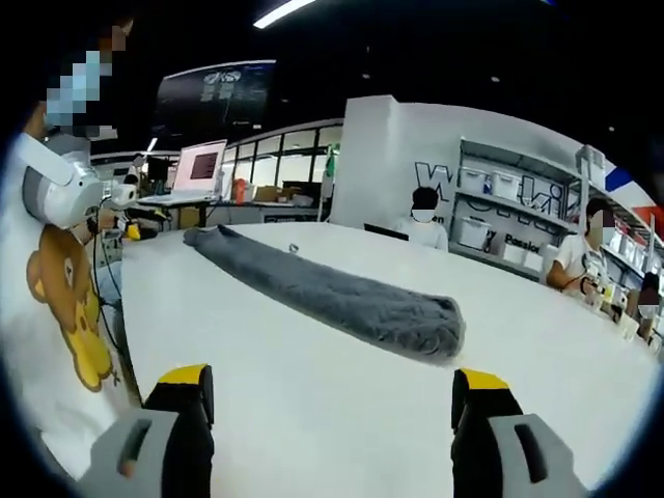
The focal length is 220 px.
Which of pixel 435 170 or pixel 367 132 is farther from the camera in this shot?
pixel 367 132

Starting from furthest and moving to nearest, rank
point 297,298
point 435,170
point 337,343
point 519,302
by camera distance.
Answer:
point 435,170
point 519,302
point 297,298
point 337,343

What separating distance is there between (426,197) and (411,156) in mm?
1144

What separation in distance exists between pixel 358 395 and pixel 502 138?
3.108 meters

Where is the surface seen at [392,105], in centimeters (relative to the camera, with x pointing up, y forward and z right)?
(231.2, 244.5, 84.1)

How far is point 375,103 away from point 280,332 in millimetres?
3507

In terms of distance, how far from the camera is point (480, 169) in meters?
2.004

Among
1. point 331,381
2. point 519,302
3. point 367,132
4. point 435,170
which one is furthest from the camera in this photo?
point 367,132

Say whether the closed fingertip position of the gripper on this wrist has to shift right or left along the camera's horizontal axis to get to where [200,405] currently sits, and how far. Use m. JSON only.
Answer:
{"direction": "left", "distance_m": 0.065}

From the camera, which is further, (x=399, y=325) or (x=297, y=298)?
(x=297, y=298)

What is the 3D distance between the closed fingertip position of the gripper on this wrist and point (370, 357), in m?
0.116

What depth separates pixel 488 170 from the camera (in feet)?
6.408

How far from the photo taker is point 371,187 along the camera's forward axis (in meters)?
2.816

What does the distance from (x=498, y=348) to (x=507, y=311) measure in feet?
0.656

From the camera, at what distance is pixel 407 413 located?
148 mm

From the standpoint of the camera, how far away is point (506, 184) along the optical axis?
1563mm

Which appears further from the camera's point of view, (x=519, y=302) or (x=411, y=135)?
(x=411, y=135)

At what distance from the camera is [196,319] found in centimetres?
24.9

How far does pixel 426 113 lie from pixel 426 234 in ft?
6.374

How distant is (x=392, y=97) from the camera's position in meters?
2.416

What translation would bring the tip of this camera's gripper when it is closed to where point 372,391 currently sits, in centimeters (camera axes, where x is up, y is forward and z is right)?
(-6.1, 4.8, 2.4)

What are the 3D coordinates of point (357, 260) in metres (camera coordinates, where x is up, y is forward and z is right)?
(0.015, 0.680, 0.072)

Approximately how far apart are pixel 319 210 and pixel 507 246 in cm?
242.8

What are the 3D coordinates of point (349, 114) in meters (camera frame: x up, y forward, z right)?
(2.375, 2.836, 0.234)

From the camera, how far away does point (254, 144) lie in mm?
4825

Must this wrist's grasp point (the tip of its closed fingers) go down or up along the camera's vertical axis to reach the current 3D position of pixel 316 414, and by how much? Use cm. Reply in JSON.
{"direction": "down", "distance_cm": 6.3}

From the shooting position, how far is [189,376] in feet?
0.256
